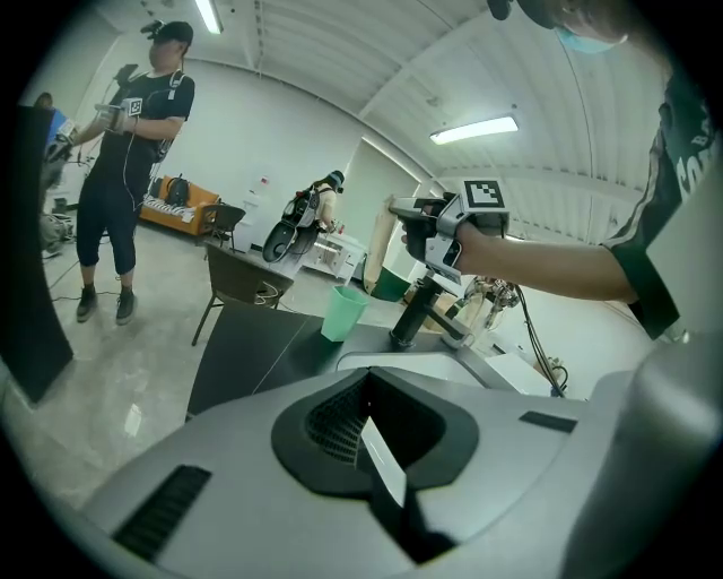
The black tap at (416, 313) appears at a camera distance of 400 millimetres.
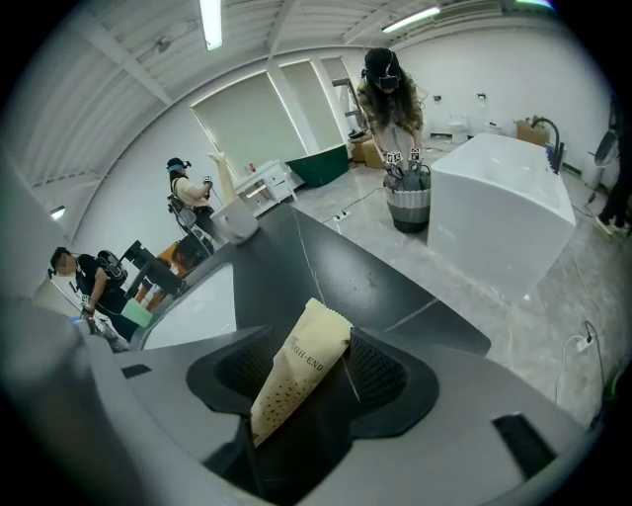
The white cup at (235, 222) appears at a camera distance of 300 millimetres.
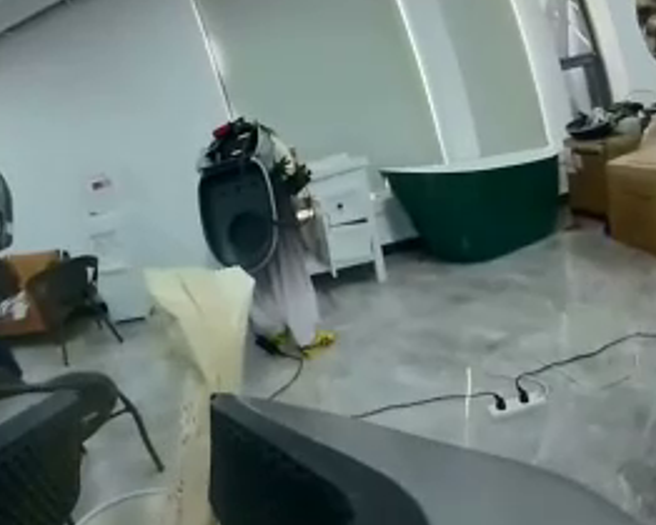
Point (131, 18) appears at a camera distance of 2266 millimetres.
